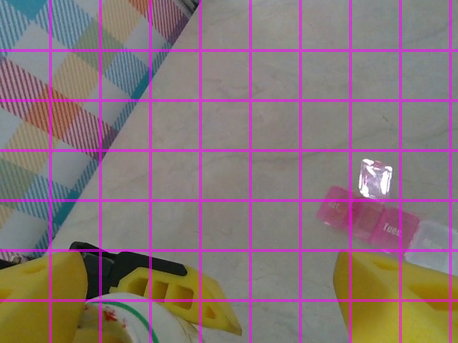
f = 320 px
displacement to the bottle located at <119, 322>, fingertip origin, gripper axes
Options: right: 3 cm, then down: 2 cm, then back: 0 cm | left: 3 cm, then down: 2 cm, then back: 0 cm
left: 3 cm, then down: 2 cm, then back: 0 cm
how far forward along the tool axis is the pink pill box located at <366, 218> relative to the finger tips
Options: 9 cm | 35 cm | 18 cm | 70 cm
18 cm
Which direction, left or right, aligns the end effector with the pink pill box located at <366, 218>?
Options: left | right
right
